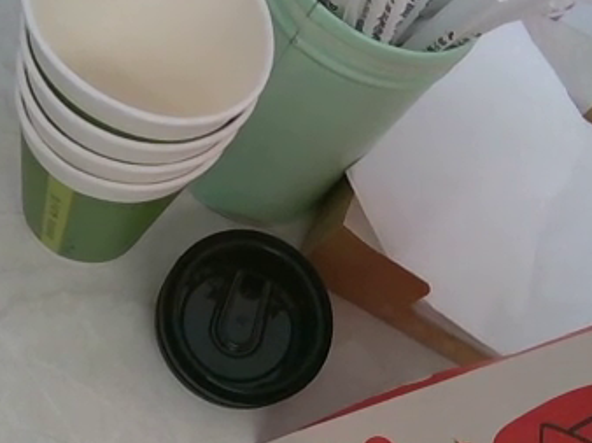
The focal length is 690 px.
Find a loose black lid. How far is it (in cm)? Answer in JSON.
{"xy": [242, 317], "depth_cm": 36.1}
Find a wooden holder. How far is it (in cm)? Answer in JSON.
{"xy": [521, 216], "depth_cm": 41.7}
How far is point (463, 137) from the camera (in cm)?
41.1
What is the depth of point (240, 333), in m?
0.360
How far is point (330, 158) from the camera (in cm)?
34.1
